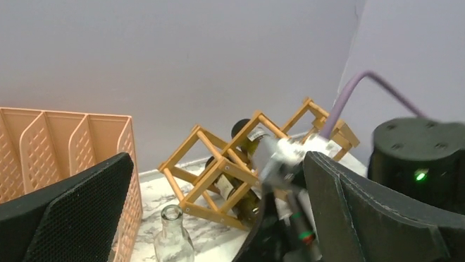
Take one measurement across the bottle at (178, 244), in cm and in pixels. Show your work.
True size ≈ 5.6 cm
Opposite edges: (154, 248), (192, 243)
Size in pixels = √((192 - 154)² + (248 - 243)²) = 38 px
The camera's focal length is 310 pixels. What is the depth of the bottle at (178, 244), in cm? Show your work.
Depth = focal length × true size / size in pixels = 310 × 5.6 / 38 = 45.7 cm
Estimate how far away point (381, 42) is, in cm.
85.8
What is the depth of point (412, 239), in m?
0.063
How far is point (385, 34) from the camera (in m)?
0.842
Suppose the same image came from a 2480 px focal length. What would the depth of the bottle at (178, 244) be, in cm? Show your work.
Depth = focal length × true size / size in pixels = 2480 × 5.6 / 38 = 365.5 cm
